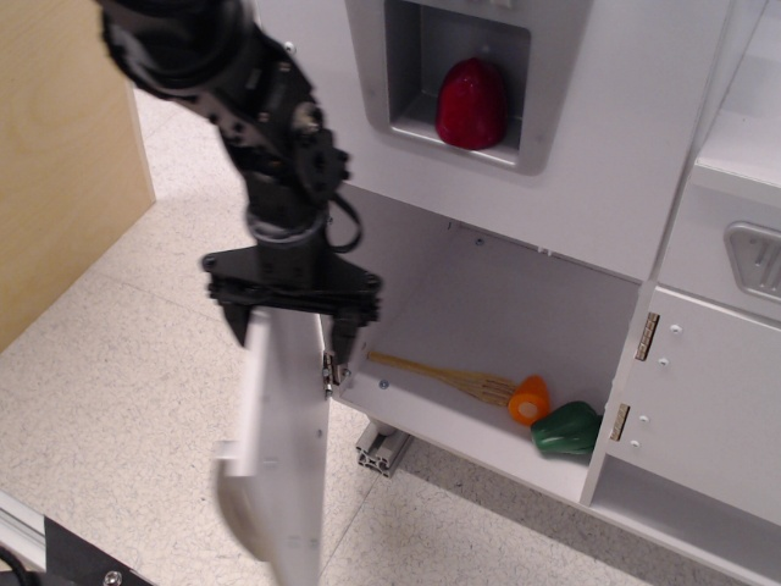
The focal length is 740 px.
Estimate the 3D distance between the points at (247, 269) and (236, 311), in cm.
2.9
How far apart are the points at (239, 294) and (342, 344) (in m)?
0.067
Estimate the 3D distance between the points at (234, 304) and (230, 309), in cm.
0.6
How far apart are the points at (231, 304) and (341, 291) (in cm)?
6.6
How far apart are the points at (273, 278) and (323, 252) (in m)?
0.037
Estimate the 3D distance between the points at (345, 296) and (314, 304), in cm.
2.1
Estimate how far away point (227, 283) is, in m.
0.426
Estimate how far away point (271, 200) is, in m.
0.362
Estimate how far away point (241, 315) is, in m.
0.432
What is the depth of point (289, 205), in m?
0.358
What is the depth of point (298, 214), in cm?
36.5
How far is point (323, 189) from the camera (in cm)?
36.4
